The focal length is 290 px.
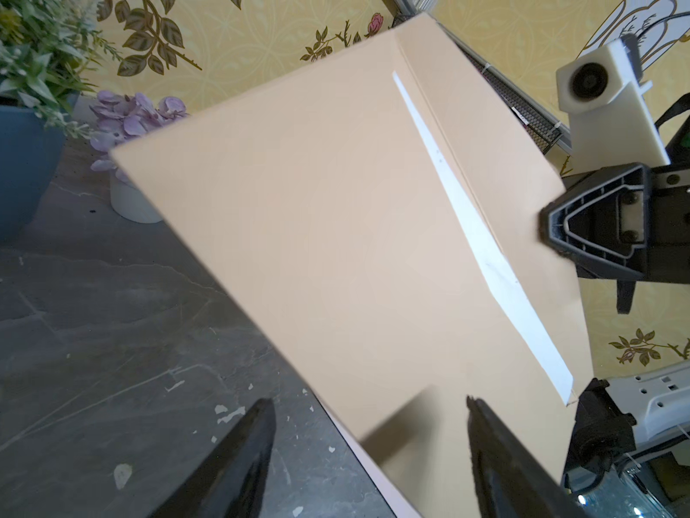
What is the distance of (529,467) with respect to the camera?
63 mm

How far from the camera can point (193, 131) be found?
6.8cm

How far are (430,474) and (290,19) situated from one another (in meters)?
0.670

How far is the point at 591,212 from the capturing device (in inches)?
6.64

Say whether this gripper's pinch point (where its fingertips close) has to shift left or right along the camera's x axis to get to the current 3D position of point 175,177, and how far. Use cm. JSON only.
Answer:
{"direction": "left", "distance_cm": 4.4}

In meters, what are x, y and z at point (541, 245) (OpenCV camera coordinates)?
(0.110, -0.007, 0.153)

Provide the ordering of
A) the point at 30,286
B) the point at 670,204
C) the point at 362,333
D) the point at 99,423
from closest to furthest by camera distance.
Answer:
the point at 362,333 → the point at 670,204 → the point at 99,423 → the point at 30,286

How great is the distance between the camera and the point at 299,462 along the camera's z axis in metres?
0.252

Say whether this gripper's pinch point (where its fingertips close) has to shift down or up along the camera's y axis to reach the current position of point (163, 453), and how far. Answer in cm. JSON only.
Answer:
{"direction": "down", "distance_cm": 7.5}

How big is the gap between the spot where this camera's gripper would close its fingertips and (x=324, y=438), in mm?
214

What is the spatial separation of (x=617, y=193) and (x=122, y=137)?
0.371 m

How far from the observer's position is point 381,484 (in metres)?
0.280

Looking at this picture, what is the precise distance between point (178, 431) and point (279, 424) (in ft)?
0.257

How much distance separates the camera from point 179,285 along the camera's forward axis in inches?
11.72

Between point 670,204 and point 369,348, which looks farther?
point 670,204

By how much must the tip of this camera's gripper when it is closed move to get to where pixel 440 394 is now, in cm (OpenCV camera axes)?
(2.9, 0.0, 1.2)

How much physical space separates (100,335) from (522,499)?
11.07 inches

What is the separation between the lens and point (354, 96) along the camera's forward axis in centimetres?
10.0

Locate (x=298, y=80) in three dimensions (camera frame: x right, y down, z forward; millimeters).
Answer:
(-14, -50, 87)

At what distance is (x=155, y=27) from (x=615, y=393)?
0.788 m

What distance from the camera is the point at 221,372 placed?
0.871 ft

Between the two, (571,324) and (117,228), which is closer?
(571,324)

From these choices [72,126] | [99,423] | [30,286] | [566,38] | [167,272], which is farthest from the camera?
[566,38]

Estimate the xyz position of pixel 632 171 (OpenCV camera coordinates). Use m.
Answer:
(0.165, -0.047, 0.152)

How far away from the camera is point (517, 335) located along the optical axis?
14.3 centimetres

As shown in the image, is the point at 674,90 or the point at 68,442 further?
the point at 674,90

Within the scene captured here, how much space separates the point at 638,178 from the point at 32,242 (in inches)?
16.83
